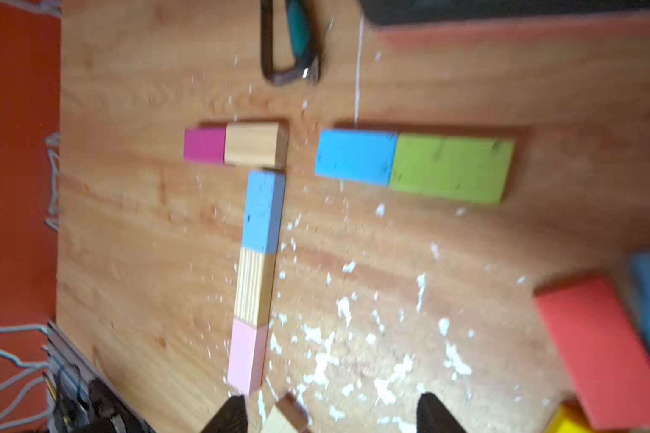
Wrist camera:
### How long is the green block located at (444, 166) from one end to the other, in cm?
~6.1 centimeters

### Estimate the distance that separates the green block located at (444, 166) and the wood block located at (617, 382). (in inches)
~4.8 inches

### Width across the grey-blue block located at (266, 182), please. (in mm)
~31 millimeters

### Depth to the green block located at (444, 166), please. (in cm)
~16.0 centimeters

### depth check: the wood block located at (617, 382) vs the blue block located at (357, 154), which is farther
The blue block

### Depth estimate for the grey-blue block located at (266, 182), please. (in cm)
~23.0 centimeters

